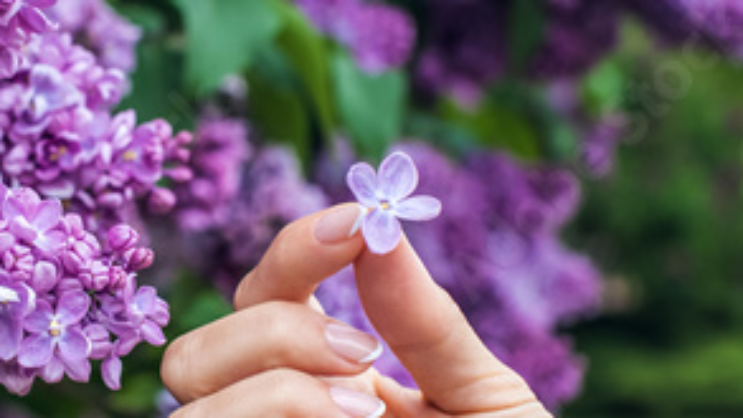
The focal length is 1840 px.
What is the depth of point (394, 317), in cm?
41.7
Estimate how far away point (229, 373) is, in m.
0.423
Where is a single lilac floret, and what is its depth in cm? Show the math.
Location: (389, 201)
Edge pixels: (389, 155), (389, 252)
Apparent size = 252 − 155 = 97 px
True size ≈ 2.0 cm
Depth = focal length × true size / apparent size = 1840 × 2.0 / 97 = 37.9 cm
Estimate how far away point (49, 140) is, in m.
0.417
